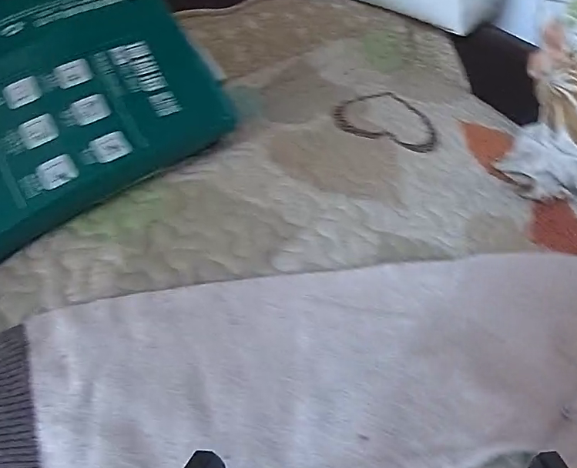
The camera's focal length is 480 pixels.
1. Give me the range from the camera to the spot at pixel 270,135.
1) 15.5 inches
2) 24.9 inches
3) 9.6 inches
1)
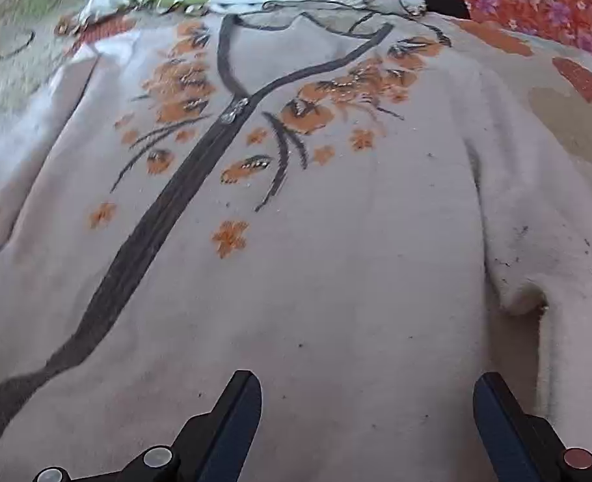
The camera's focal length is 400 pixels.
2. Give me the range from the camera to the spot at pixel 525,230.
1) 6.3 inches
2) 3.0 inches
1)
